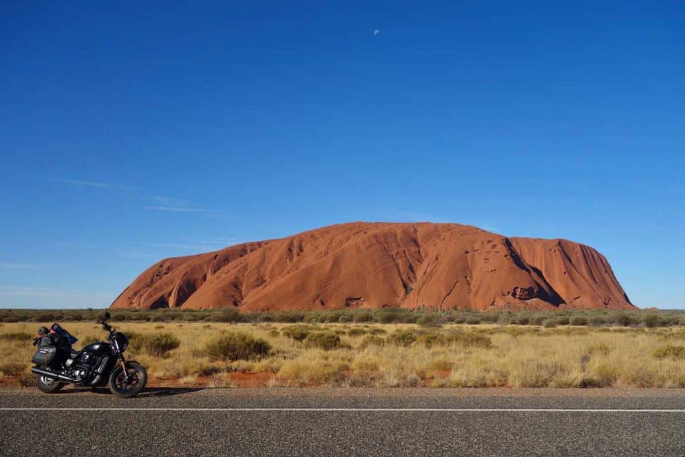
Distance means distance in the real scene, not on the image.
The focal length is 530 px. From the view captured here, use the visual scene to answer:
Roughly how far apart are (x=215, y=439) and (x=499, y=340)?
19.5 m

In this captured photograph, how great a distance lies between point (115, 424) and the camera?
6.64 meters

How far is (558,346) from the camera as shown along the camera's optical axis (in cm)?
1905

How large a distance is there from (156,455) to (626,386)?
997cm

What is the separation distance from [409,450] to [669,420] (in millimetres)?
3987

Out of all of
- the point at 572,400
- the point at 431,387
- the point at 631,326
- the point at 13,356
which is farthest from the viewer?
the point at 631,326

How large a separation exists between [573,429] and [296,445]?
3384 millimetres

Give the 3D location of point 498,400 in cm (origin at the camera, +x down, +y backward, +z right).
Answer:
(278, -862, 252)

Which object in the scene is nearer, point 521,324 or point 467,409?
point 467,409

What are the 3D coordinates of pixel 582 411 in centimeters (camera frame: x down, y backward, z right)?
(263, -768, 346)

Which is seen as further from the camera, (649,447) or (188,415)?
(188,415)

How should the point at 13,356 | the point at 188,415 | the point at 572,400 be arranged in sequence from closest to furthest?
1. the point at 188,415
2. the point at 572,400
3. the point at 13,356

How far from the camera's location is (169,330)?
106 feet

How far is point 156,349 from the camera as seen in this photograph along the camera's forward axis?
58.4 feet

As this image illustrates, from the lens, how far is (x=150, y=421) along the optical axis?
6871 millimetres

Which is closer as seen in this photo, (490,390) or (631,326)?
(490,390)

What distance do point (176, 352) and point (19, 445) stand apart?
1199 centimetres

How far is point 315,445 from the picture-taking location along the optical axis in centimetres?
561

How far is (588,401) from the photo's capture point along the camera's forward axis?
28.5 ft

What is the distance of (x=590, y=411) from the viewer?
7645mm

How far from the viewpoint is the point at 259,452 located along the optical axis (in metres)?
5.33

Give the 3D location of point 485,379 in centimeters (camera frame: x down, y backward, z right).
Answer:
(330, -1162, 313)

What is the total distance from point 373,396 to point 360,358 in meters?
6.25
